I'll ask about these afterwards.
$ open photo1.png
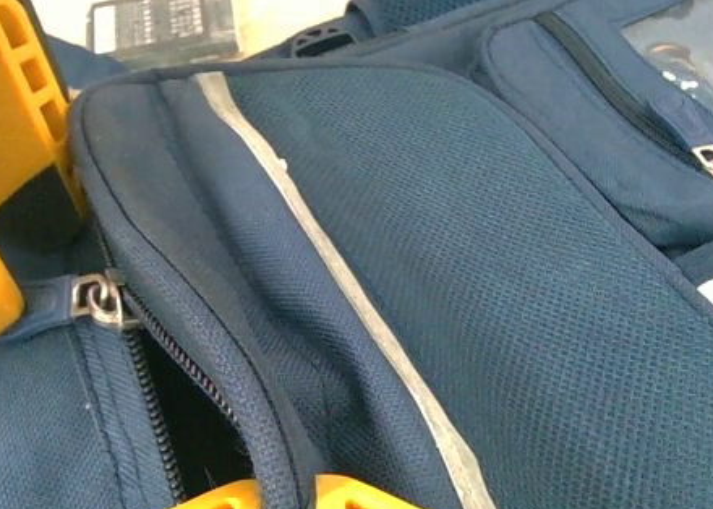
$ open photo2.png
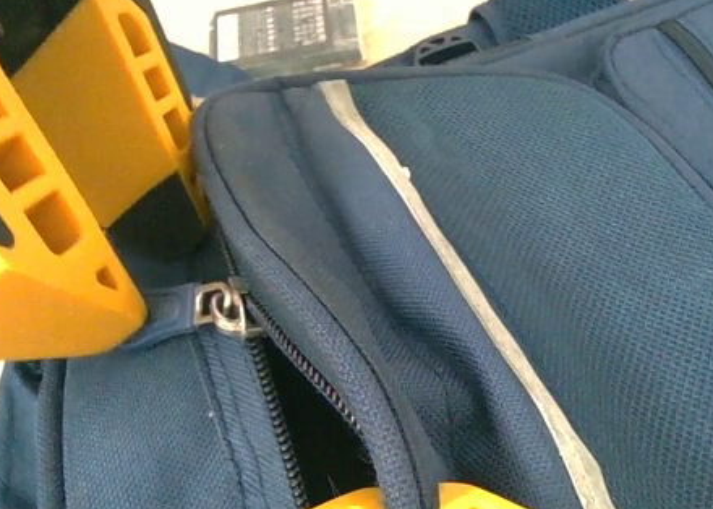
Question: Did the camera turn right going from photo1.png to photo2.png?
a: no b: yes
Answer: a: no

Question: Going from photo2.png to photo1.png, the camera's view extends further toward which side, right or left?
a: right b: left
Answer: a: right

